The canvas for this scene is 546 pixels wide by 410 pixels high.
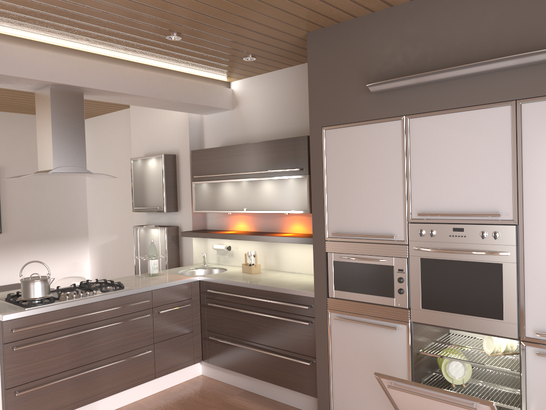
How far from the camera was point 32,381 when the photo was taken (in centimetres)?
309

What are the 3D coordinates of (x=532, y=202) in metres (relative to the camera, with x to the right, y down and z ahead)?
(1.30, -0.01, 2.37)

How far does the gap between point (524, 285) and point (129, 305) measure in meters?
2.67

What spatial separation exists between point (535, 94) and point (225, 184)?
260 centimetres

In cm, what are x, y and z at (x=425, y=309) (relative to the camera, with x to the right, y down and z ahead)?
(89, 61, 275)

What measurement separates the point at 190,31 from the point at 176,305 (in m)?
2.17

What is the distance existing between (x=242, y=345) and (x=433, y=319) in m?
1.65

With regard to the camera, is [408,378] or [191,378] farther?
[191,378]

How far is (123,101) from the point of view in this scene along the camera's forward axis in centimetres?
402

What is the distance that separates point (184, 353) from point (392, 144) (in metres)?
2.48

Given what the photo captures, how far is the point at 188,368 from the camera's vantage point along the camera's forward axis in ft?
13.6

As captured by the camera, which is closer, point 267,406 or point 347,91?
point 347,91

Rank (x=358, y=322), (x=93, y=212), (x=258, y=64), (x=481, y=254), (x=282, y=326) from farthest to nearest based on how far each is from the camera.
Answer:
(x=93, y=212) > (x=258, y=64) > (x=282, y=326) > (x=358, y=322) > (x=481, y=254)

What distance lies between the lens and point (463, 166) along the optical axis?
259cm

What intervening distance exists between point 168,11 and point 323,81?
1.07 meters

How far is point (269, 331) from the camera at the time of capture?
363 cm

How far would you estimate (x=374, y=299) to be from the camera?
2.98m

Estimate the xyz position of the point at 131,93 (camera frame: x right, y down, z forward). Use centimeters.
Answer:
(-112, -88, 374)

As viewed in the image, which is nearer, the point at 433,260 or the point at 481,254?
the point at 481,254

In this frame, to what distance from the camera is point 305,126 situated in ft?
13.2

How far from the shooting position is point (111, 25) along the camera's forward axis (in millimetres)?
2982

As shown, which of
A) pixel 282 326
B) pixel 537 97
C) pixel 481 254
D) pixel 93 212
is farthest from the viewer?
pixel 93 212

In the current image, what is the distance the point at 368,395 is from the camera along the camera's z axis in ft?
9.98
